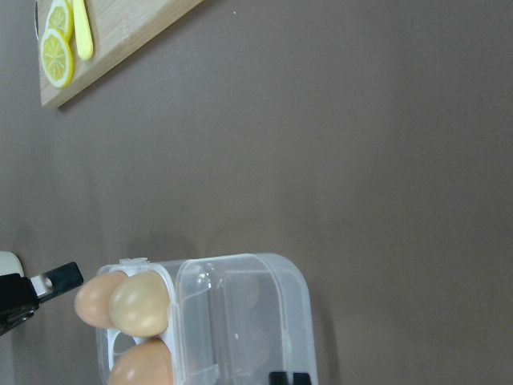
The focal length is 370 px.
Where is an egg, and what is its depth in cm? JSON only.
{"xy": [93, 296], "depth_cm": 26.4}
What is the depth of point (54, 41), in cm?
37.8
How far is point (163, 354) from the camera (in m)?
0.232
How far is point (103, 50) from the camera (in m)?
0.340
